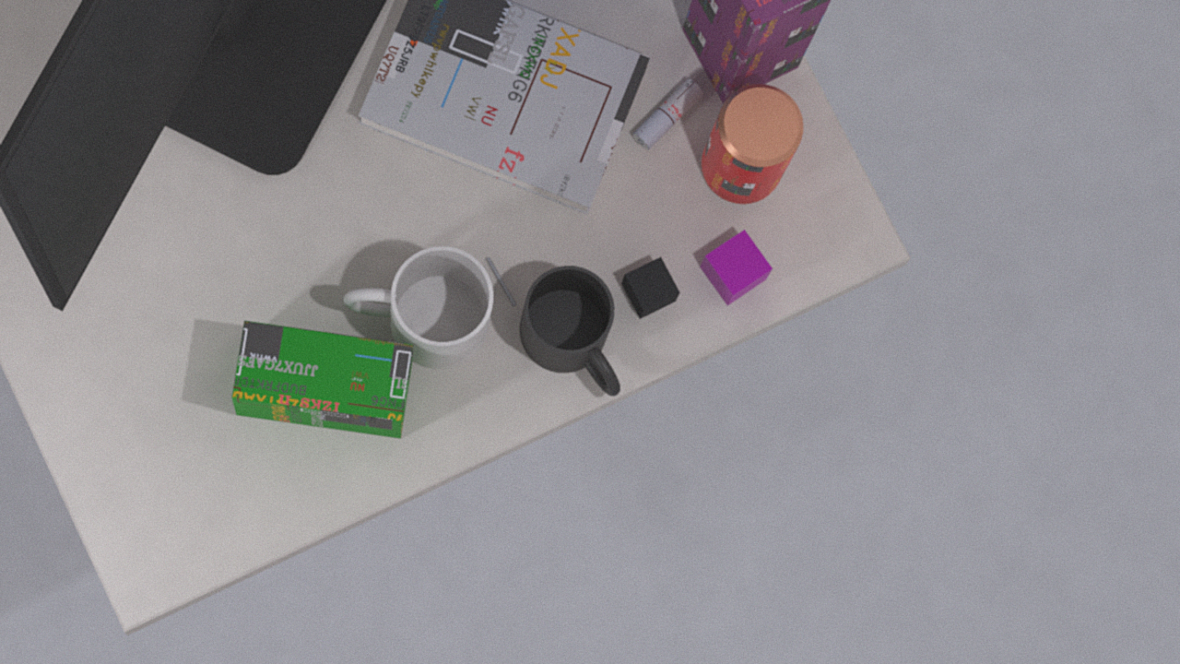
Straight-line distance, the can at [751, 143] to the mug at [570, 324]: 0.21 metres.
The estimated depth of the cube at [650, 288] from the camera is 2.20 metres.
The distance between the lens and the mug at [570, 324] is 2.22 metres.
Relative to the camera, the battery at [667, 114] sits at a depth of 2.24 metres.
